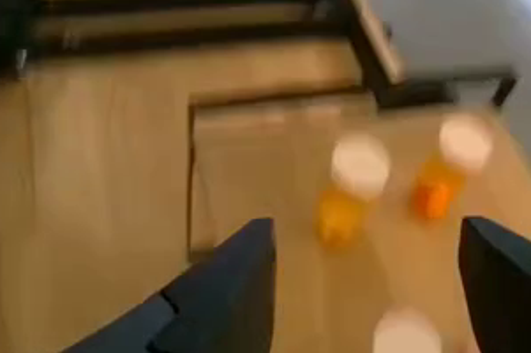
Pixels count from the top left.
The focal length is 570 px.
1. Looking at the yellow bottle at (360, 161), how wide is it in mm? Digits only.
23
